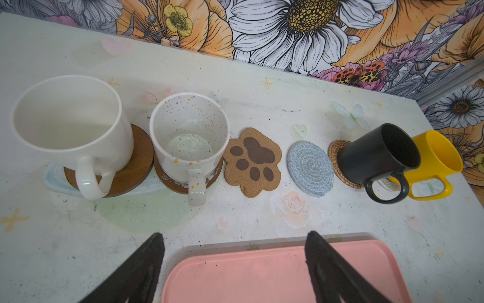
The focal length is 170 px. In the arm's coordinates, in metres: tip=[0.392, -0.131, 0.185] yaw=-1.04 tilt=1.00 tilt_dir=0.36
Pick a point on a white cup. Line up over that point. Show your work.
White cup: pixel (69, 120)
Where the gripper would land: (202, 248)
Gap right in the picture ≈ -0.171 m
Gap up in the picture ≈ 0.120 m
Picture right, in the arm's axes = (cos(yaw), sin(yaw)) = (cos(-1.04), sin(-1.04)) = (0.506, -0.862)
Picture up, in the arm's axes = (-sin(yaw), cos(yaw)) = (0.862, 0.506)
Move = gap right × picture right + gap up × picture up = -0.171 × (0.506, -0.862) + 0.120 × (0.862, 0.506) = (0.017, 0.208) m
Target = tip + move = (0.392, -0.131) + (0.017, 0.208) = (0.409, 0.077) m
Distance to move = √(0.017² + 0.208²) = 0.209 m
Lined up before the move (within 0.02 m)? 0.209 ≥ 0.02, so no
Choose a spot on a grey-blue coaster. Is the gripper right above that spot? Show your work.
Grey-blue coaster: pixel (310, 166)
Where the gripper would land: (202, 248)
Gap right in the picture ≈ 0.201 m
Gap up in the picture ≈ 0.133 m
Picture right, in the arm's axes = (cos(yaw), sin(yaw)) = (cos(-1.04), sin(-1.04)) = (0.506, -0.862)
Picture up, in the arm's axes = (-sin(yaw), cos(yaw)) = (0.862, 0.506)
Move = gap right × picture right + gap up × picture up = 0.201 × (0.506, -0.862) + 0.133 × (0.862, 0.506) = (0.216, -0.106) m
Target = tip + move = (0.392, -0.131) + (0.216, -0.106) = (0.608, -0.237) m
Distance to move = √(0.216² + (-0.106)²) = 0.241 m
Lined up (within 0.02 m)? 0.241 ≥ 0.02, so no
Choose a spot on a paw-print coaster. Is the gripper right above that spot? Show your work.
Paw-print coaster: pixel (252, 155)
Where the gripper would land: (202, 248)
Gap right in the picture ≈ 0.079 m
Gap up in the picture ≈ 0.141 m
Picture right, in the arm's axes = (cos(yaw), sin(yaw)) = (cos(-1.04), sin(-1.04)) = (0.506, -0.862)
Picture up, in the arm's axes = (-sin(yaw), cos(yaw)) = (0.862, 0.506)
Move = gap right × picture right + gap up × picture up = 0.079 × (0.506, -0.862) + 0.141 × (0.862, 0.506) = (0.162, 0.003) m
Target = tip + move = (0.392, -0.131) + (0.162, 0.003) = (0.554, -0.128) m
Distance to move = √(0.162² + 0.003²) = 0.162 m
Lined up (within 0.02 m)? 0.162 ≥ 0.02, so no
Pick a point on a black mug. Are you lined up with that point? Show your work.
Black mug: pixel (384, 154)
Where the gripper would land: (202, 248)
Gap right in the picture ≈ 0.275 m
Gap up in the picture ≈ 0.124 m
Picture right, in the arm's axes = (cos(yaw), sin(yaw)) = (cos(-1.04), sin(-1.04)) = (0.506, -0.862)
Picture up, in the arm's axes = (-sin(yaw), cos(yaw)) = (0.862, 0.506)
Move = gap right × picture right + gap up × picture up = 0.275 × (0.506, -0.862) + 0.124 × (0.862, 0.506) = (0.246, -0.174) m
Target = tip + move = (0.392, -0.131) + (0.246, -0.174) = (0.638, -0.305) m
Distance to move = √(0.246² + (-0.174)²) = 0.301 m
Lined up (within 0.02 m)? 0.301 ≥ 0.02, so no
